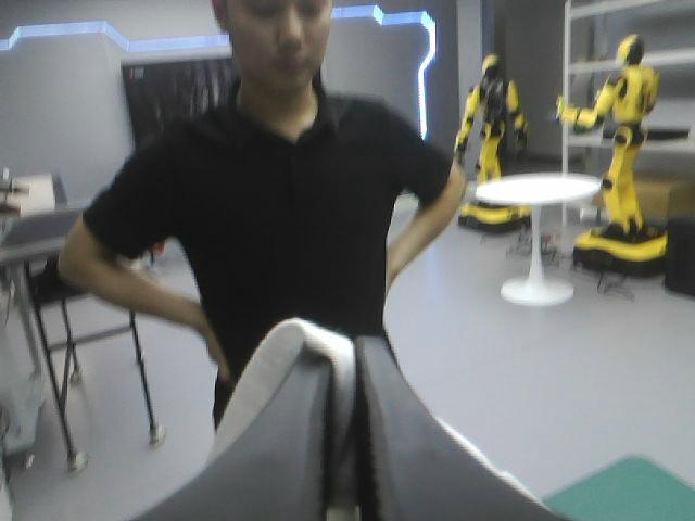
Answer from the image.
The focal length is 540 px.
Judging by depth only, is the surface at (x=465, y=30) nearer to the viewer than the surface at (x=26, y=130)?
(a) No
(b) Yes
a

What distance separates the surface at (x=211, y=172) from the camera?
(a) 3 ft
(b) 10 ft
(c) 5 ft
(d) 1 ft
a

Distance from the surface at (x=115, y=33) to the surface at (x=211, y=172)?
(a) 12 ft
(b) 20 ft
a

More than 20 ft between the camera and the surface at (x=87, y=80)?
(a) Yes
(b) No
b

